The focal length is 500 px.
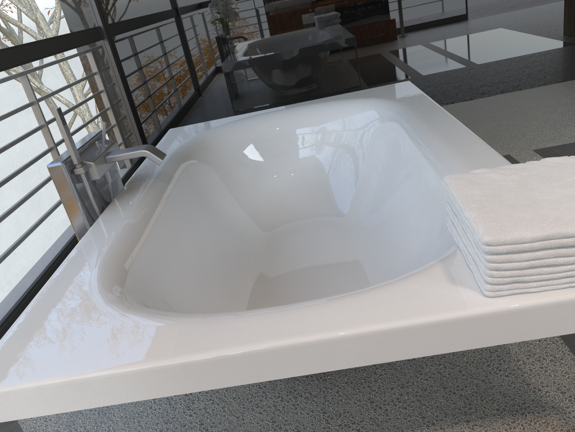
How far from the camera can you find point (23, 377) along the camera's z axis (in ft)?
3.23

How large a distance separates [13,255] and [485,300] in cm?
294

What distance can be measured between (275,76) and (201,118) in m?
0.67

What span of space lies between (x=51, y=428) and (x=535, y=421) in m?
1.40

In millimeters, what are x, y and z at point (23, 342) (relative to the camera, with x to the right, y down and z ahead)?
(-580, 290, 1096)

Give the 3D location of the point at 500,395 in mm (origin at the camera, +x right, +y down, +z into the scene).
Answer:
(568, 493, 1330)

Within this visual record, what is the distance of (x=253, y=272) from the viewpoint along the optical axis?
2.09 m

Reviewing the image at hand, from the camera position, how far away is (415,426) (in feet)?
4.26

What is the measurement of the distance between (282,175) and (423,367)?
134 centimetres

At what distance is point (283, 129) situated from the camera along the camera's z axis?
256 centimetres

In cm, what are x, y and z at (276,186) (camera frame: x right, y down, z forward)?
(-6, -13, 257)

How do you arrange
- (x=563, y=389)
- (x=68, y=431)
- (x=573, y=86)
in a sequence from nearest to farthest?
(x=563, y=389)
(x=68, y=431)
(x=573, y=86)

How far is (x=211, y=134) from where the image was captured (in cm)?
251

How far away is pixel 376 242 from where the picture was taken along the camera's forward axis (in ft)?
6.60

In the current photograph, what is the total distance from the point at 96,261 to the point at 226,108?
2.65 meters

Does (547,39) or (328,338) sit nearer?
(328,338)

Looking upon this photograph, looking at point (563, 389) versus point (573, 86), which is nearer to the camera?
point (563, 389)

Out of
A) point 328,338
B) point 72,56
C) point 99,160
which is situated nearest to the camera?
point 328,338

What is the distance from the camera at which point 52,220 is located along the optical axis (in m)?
3.48

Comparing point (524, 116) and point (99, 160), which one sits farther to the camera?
point (524, 116)

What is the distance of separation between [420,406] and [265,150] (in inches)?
61.2

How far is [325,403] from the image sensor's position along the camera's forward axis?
1429 millimetres

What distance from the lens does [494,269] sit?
890 mm
